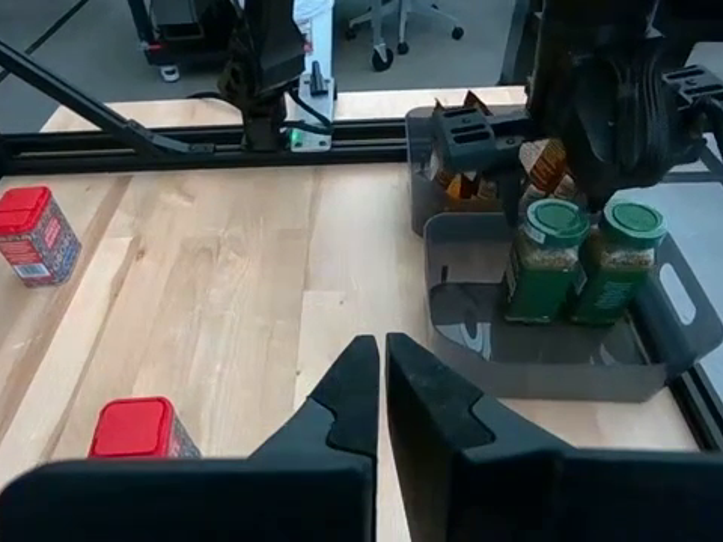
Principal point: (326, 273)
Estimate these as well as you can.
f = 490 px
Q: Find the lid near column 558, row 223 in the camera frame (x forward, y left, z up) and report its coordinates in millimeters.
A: [368, -174, 38]
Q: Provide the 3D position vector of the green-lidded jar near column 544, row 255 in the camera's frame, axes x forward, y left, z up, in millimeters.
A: [375, -167, 14]
